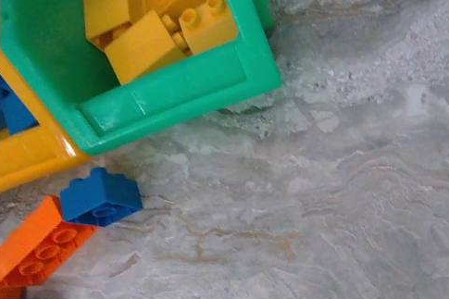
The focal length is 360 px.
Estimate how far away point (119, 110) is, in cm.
19.0
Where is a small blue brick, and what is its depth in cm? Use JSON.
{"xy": [100, 199], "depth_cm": 19.8}
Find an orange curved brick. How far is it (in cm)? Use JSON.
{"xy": [44, 241], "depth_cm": 21.0}
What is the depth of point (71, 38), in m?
0.206
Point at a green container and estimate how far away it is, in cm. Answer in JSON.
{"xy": [103, 114], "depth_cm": 19.1}
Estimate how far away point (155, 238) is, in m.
0.218
